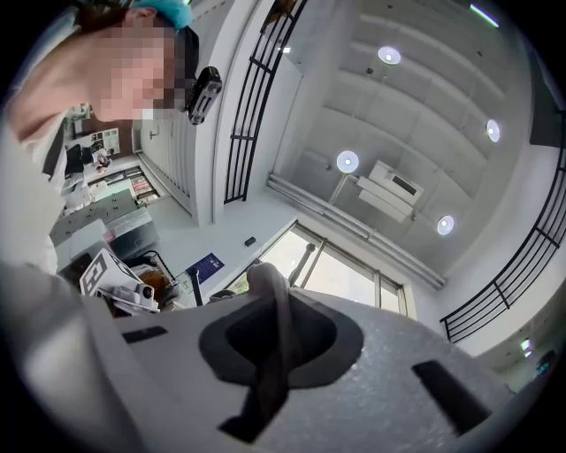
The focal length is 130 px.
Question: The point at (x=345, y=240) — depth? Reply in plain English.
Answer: Somewhere near 309 centimetres.

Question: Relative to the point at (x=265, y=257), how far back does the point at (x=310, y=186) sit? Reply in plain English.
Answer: I'd say 186 centimetres.

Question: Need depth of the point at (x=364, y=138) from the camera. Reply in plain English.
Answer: The point at (x=364, y=138) sits about 312 centimetres away.

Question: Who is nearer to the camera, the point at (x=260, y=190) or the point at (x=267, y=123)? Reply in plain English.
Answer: the point at (x=267, y=123)

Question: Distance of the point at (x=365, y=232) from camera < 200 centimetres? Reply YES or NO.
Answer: NO

